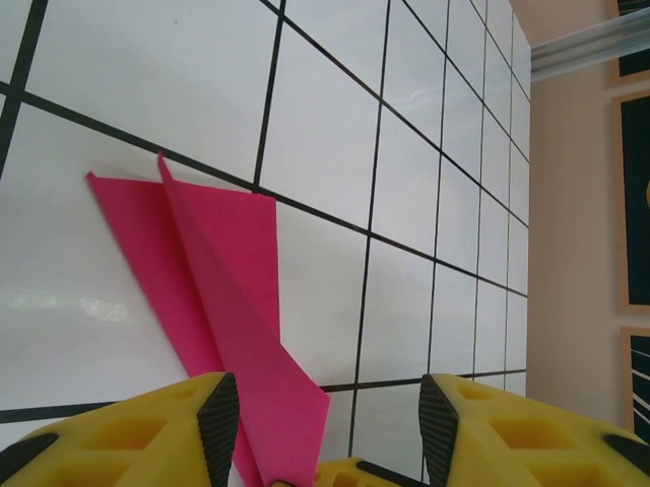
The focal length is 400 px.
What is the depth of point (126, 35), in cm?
15.5
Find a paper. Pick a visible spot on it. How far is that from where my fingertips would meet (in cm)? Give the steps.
Where the fingertips would meet: pixel (329, 391), depth ≈ 9.4 cm
Paper: pixel (199, 246), depth ≈ 16.8 cm
Ahead = object depth − fingertip depth = 16.8 − 9.4 = 7.4 cm
Right of the fingertips ≈ -5.3 cm
Down from the fingertips ≈ -3.4 cm
Total distance = √(ahead² + right² + down²) = √(7.4² + (-5.3)² + (-3.4)²) = 9.7 cm
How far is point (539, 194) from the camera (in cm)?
61.6
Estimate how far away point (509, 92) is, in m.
0.539
